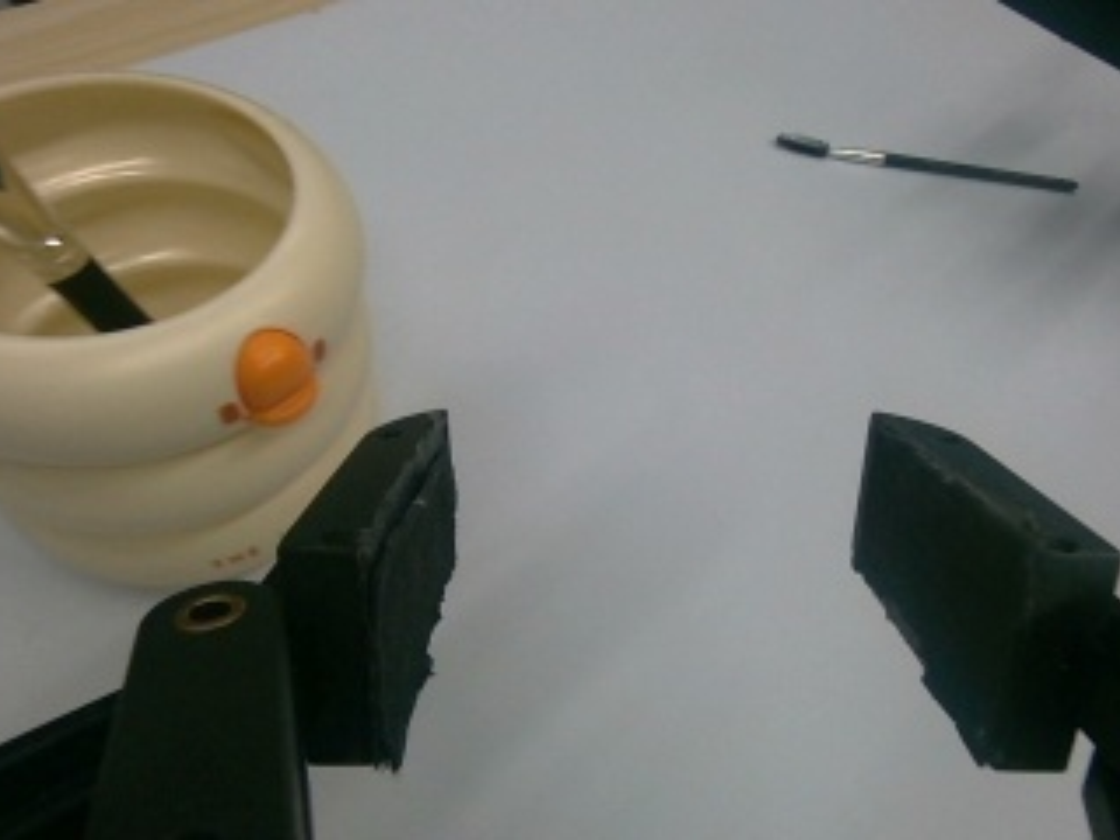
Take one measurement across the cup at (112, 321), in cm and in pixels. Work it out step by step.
Physical span: about 12.3 cm
Opposite edges: (112, 75), (112, 579)
Apparent span = 579 - 75 = 504 px
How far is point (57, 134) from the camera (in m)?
0.179
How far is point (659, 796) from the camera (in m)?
0.209
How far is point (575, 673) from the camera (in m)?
0.222
